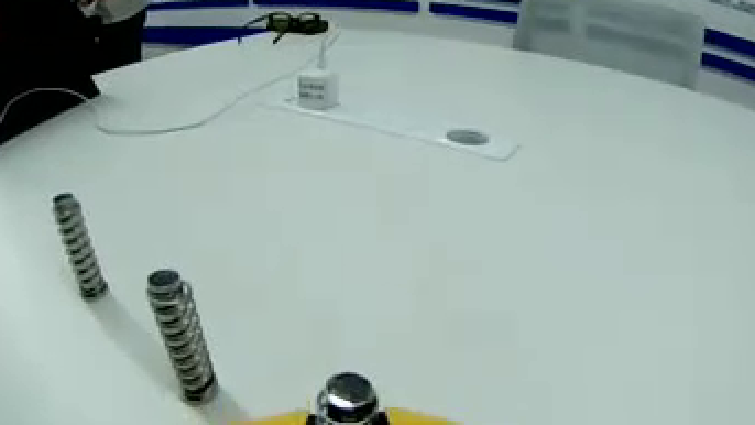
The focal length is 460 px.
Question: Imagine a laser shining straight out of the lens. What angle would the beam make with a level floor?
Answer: 30 deg.

